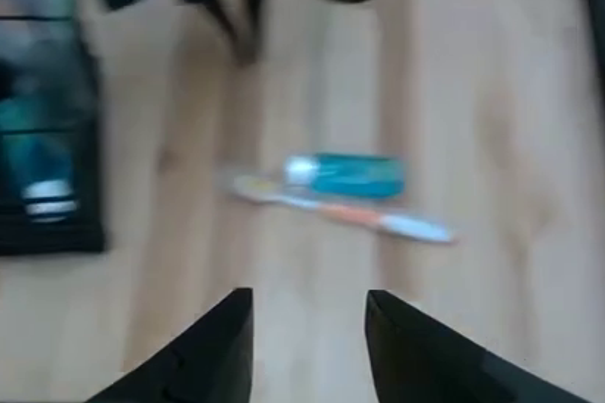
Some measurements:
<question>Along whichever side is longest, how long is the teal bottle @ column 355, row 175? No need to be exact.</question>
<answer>0.09m</answer>
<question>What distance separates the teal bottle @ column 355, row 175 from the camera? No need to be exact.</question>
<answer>0.36m</answer>
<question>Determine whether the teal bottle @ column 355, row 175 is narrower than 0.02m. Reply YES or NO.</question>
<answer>NO</answer>
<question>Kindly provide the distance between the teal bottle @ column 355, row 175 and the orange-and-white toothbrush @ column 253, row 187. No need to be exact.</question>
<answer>0.08m</answer>
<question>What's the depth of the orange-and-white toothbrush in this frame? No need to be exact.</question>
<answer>0.37m</answer>
